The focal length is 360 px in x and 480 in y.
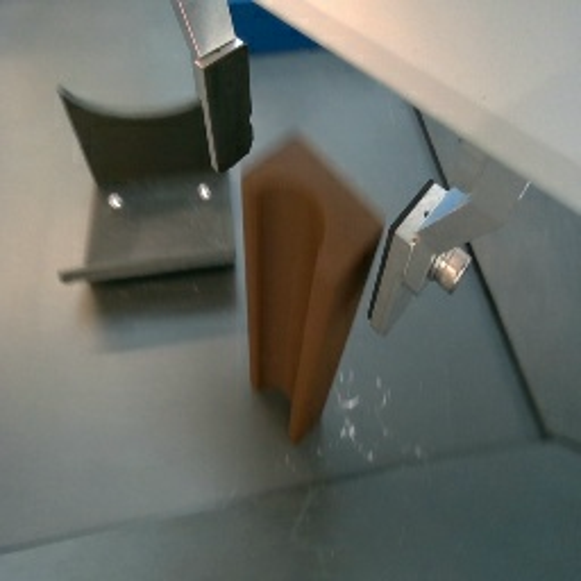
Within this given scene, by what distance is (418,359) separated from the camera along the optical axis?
0.267 metres

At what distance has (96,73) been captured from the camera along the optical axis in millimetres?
391

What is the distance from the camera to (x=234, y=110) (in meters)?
0.136

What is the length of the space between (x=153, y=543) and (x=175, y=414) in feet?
0.209

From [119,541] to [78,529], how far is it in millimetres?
35

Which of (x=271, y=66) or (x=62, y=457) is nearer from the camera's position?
(x=62, y=457)

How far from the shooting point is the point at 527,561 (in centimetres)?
16.6

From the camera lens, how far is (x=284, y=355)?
0.214 metres

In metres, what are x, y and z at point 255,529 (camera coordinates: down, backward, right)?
(0.099, -0.193, -0.016)

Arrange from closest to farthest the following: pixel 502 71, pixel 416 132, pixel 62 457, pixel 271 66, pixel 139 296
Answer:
pixel 502 71, pixel 62 457, pixel 139 296, pixel 416 132, pixel 271 66

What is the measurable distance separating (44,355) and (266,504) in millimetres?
180

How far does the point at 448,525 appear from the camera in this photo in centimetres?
18.6

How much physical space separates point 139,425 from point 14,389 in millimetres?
91

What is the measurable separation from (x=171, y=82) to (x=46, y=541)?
338 millimetres

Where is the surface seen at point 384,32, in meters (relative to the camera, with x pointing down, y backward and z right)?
(-0.041, -0.075, 0.022)

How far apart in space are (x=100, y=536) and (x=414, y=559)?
0.554 feet

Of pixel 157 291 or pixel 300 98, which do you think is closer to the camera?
pixel 157 291

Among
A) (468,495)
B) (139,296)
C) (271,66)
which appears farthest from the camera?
(271,66)

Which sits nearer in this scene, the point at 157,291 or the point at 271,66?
the point at 157,291

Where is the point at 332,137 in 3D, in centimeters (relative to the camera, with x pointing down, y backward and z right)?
(-11.9, -36.6, 5.0)

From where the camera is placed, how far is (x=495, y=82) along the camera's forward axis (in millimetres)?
64

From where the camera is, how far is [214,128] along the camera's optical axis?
5.40 inches

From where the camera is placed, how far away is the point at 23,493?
0.216 meters
